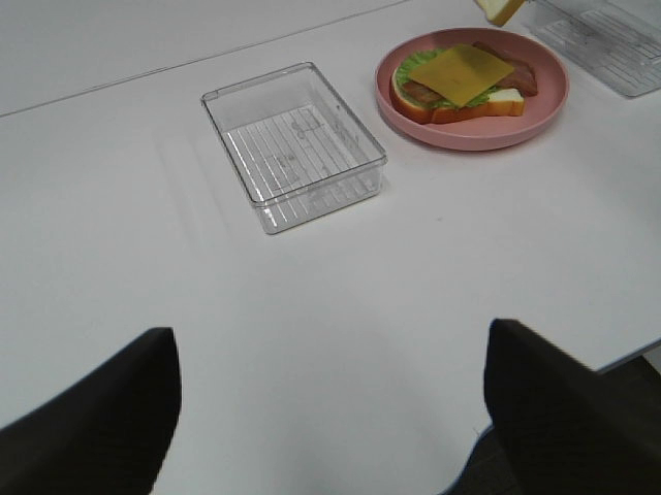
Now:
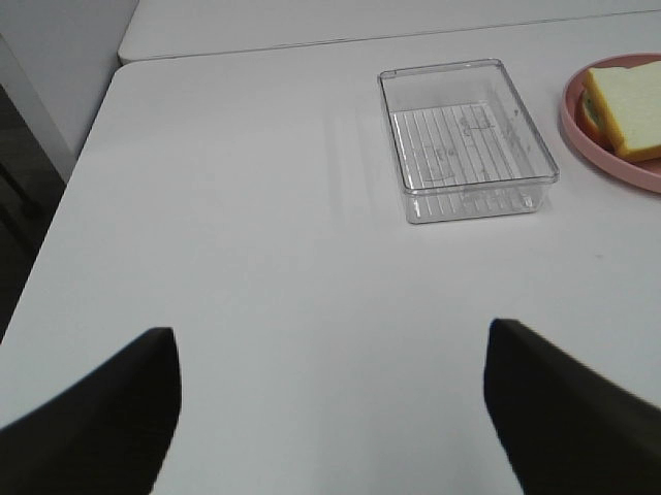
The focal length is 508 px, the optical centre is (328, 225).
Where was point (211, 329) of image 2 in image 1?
hidden
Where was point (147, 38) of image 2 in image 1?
out of view
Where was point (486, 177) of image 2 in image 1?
[328, 173]
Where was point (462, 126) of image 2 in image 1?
[295, 130]
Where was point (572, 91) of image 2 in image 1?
[383, 77]
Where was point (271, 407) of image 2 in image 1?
[172, 462]
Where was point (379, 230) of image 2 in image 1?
[241, 249]
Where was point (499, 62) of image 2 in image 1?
[311, 64]
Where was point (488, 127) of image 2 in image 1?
[318, 126]
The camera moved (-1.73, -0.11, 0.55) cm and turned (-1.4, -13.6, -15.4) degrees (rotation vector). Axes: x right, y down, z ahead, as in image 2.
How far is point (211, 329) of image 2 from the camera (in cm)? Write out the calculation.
In image 1: hidden, so can't triangulate
Estimated depth ≈ 41.5 cm
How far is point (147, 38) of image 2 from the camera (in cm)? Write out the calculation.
In image 1: out of view, so can't triangulate
Estimated depth ≈ 74.1 cm
